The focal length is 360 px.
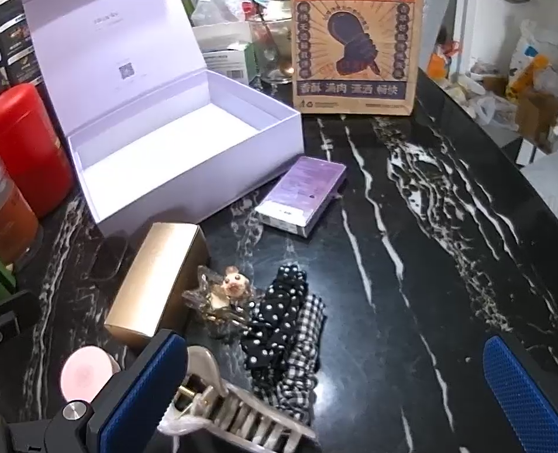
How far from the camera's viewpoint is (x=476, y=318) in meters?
0.229

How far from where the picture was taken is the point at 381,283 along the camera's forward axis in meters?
0.267

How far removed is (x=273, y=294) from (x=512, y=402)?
0.552 feet

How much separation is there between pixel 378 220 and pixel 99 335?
26.5 centimetres

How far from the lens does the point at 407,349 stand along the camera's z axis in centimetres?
22.5

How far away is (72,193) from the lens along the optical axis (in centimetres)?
41.9

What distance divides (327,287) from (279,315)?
0.068m

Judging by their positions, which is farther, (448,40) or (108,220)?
(448,40)

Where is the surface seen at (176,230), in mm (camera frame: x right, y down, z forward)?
(-83, 3, 284)

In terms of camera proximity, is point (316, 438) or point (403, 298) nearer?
point (316, 438)

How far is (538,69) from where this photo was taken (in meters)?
1.449

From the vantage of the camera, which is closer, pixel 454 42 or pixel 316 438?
pixel 316 438

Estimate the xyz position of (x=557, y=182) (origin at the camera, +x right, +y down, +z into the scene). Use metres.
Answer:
(0.637, -0.106, 0.647)

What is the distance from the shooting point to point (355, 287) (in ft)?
0.878

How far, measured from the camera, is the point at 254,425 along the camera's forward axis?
0.629ft

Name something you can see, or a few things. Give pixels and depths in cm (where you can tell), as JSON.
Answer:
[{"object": "brown paper bag", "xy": [355, 26], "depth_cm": 36.4}, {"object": "tiny toy clip", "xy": [221, 298], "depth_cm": 24.7}, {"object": "white hair clip", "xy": [232, 412], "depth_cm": 20.5}, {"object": "dotted hair tie", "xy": [279, 325]}]

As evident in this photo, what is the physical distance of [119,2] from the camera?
0.404m

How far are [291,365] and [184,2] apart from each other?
73.1 cm
